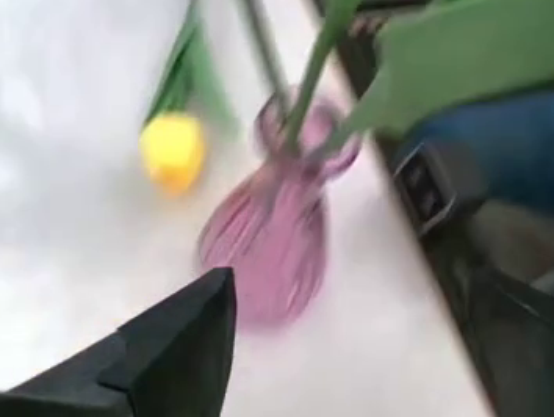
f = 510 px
- Which way is the yellow tulip, left or right of the gripper jaws?
- left
- What's the along-axis gap between the gripper tips and the yellow tulip, in cm? Round it.
- 18 cm
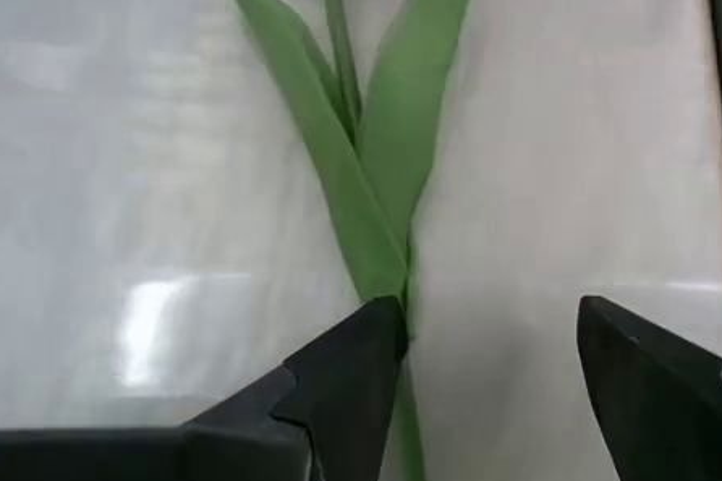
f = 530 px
- Which way is the leaf at pixel (420, 42), left or right of the gripper jaws?
- left
- What's the along-axis gap between the gripper tips and the leaf at pixel (420, 42), in cm? Round it.
- 4 cm
